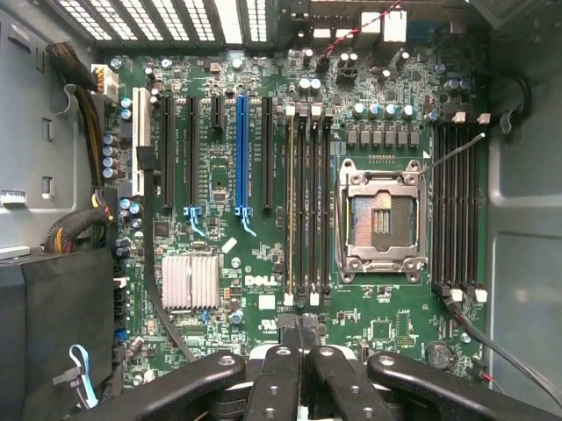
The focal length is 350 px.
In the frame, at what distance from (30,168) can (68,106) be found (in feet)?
0.179

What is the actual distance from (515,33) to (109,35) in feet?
1.007

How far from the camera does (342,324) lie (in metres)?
0.295

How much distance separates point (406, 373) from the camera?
0.307ft

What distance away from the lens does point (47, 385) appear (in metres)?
0.190

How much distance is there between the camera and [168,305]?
0.923 feet

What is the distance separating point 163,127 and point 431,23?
236 mm

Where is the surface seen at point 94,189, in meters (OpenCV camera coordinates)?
(-0.144, -0.019, 0.266)

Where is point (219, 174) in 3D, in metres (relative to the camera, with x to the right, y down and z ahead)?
(-0.051, -0.034, 0.292)

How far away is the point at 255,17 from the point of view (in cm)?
24.3

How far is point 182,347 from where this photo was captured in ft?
0.916

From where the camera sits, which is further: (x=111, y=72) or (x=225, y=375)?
(x=111, y=72)

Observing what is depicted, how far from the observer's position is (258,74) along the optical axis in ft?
0.958

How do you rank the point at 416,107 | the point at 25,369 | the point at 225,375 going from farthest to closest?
1. the point at 416,107
2. the point at 25,369
3. the point at 225,375

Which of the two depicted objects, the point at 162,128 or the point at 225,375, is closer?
the point at 225,375

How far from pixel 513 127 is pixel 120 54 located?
32.8 centimetres

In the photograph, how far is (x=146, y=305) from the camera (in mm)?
292

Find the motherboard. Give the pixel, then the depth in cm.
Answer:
(263, 218), 29.3 cm
